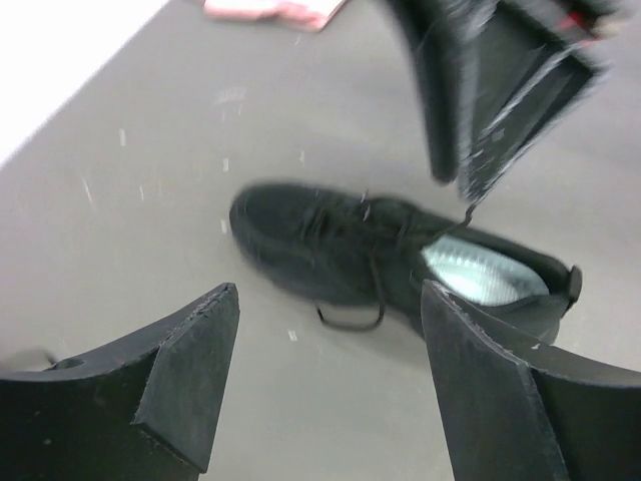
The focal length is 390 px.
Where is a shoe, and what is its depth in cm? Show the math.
Position in the image: (335, 248)
Edges: (237, 245), (579, 293)
Apparent size = sqrt((579 - 237)^2 + (293 - 245)^2) = 345 px
Actual size: about 25.5 cm
Depth = focal length * actual size / apparent size = 390 * 25.5 / 345 = 28.8 cm
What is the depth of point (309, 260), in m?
0.299
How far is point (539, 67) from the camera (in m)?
0.166
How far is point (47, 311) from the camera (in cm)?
37.7
